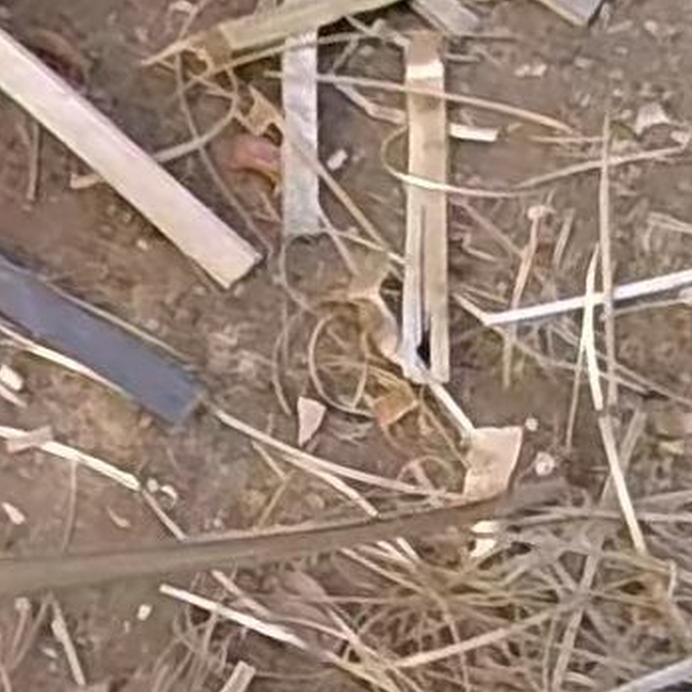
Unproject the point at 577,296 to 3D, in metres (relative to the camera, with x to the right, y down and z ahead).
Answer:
(0.168, -0.034, 0.898)

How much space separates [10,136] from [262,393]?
317 millimetres

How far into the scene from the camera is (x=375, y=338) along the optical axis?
872 millimetres

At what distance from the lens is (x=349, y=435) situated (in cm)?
84.2

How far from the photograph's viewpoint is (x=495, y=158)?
0.987m

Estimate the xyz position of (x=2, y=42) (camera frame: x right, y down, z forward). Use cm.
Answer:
(-26.2, -22.8, 96.8)

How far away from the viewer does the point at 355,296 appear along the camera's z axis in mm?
895

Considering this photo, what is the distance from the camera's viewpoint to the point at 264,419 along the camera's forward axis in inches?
33.22

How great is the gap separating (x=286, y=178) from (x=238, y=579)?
337mm

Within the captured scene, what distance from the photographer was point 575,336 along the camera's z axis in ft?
2.907

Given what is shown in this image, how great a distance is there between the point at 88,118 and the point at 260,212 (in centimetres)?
14.5

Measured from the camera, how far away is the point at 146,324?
887 mm

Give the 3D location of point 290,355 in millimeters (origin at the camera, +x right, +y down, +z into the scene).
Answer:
(-40, 9, 873)

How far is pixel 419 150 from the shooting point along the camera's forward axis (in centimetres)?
99.1

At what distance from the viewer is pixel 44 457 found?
0.820 m
